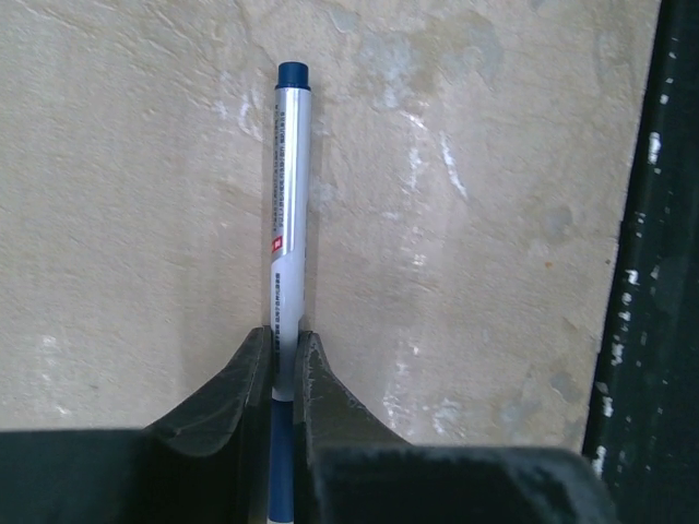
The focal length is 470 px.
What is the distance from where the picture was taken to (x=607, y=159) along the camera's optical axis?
0.164 metres

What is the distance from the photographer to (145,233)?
0.462ft

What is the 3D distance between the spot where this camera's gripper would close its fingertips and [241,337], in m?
0.015

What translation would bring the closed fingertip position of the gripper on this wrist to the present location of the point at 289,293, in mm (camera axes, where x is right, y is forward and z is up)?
(2, -8, 16)

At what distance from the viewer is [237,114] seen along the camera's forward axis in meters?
0.142

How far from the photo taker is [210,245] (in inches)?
5.69

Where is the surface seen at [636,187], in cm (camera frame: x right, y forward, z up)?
(9.6, 16.6, 2.5)

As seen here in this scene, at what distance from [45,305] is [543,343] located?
165mm

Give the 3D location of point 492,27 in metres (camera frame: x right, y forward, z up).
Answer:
(0.045, 0.152, 0.074)

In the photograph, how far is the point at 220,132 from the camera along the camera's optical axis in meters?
0.141

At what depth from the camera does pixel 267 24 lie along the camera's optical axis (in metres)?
0.140

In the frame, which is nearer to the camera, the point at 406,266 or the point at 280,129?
the point at 280,129

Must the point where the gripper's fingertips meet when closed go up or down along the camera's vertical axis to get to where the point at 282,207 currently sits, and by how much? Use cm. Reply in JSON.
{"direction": "up", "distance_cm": 4.1}

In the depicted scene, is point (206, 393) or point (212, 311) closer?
point (206, 393)

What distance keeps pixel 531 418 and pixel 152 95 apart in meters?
0.166

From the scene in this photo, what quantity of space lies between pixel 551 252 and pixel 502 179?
1.20 inches

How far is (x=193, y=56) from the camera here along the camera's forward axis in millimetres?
138

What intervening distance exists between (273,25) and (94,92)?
0.188 ft

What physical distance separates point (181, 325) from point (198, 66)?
0.263 ft

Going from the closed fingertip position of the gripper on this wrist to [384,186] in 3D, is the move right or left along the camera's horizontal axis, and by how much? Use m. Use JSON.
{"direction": "right", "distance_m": 0.031}

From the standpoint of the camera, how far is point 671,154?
0.164m

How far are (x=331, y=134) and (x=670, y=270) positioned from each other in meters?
0.125

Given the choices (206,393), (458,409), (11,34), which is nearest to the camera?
(206,393)

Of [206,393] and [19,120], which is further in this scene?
[19,120]

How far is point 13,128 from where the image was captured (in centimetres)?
13.1

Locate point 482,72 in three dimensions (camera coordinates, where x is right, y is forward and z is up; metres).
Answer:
(0.042, 0.153, 0.061)

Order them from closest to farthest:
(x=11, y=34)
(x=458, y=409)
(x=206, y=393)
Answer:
(x=206, y=393) < (x=11, y=34) < (x=458, y=409)
